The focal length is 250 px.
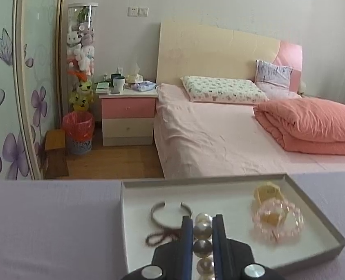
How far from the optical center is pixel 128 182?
41.6cm

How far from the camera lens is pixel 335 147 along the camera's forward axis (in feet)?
4.256

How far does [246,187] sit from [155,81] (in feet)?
6.255

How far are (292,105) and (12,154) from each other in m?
1.660

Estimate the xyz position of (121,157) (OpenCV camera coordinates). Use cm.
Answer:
(-40.7, 13.1, 195.9)

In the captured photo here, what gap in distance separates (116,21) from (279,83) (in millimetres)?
1615

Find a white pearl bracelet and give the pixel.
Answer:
(204, 263)

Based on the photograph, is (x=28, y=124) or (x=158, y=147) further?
(x=158, y=147)

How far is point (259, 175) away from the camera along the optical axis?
1.525 feet

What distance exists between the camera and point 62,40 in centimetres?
189.0

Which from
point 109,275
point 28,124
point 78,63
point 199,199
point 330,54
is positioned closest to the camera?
point 109,275

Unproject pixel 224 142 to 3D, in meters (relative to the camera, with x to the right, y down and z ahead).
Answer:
(0.279, 0.012, 1.340)

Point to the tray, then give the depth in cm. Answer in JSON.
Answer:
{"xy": [326, 222], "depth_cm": 34.8}

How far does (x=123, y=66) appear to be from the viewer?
216.5cm

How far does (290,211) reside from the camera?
1.229 ft

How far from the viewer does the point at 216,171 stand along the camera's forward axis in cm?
107.6

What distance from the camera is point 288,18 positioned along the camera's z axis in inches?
85.99

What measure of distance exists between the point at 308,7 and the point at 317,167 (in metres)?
1.968

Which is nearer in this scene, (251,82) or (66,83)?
(66,83)
